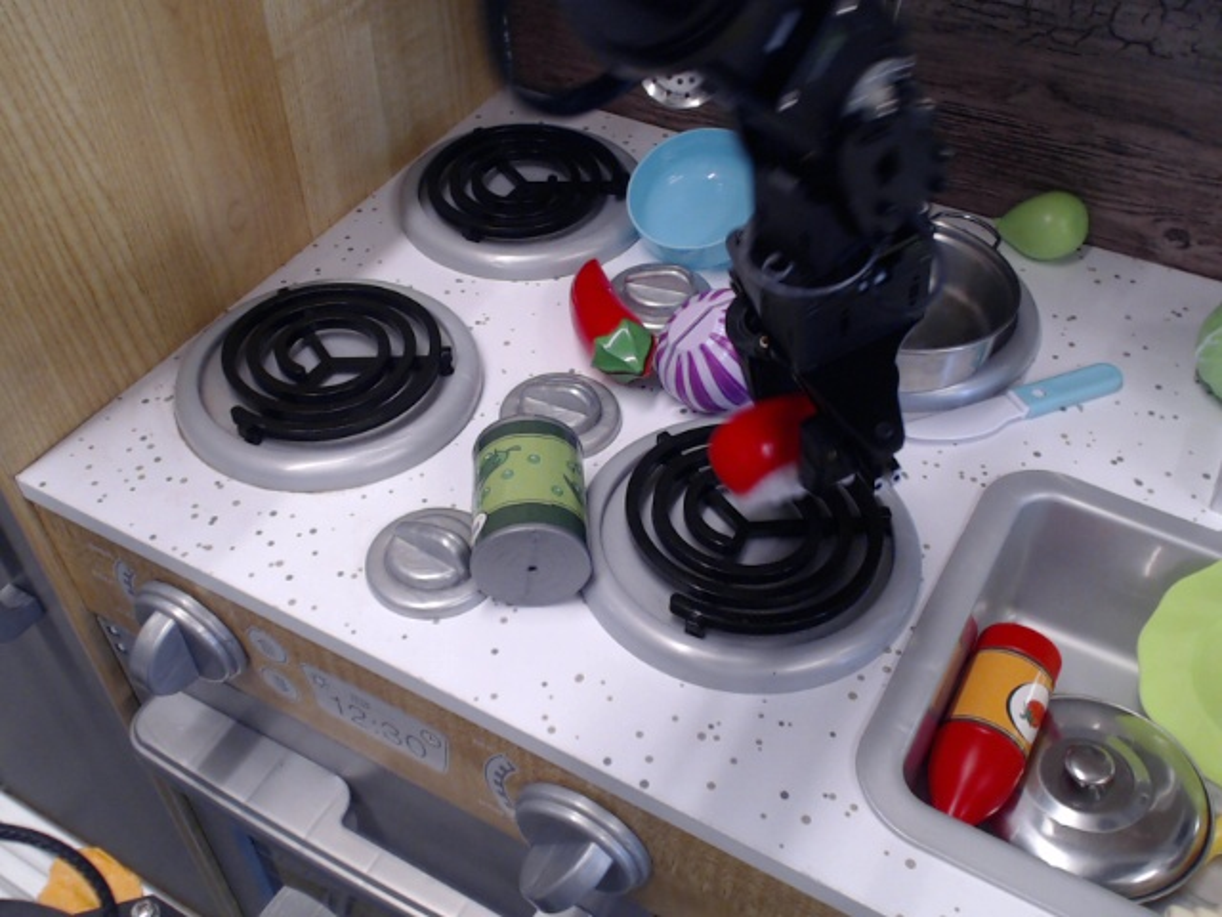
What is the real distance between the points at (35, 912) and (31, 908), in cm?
0.1
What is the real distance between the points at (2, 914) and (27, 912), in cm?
0.5
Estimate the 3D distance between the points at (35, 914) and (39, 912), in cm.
0.1
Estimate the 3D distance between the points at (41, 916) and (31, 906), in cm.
0.4
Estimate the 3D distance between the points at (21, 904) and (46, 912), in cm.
0.6
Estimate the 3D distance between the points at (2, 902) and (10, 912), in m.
0.003
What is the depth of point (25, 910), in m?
0.26
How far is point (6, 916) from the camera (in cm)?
26.3
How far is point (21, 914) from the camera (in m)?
0.26
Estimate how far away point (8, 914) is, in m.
0.26
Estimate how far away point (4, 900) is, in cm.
26.5
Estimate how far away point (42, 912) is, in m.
0.26
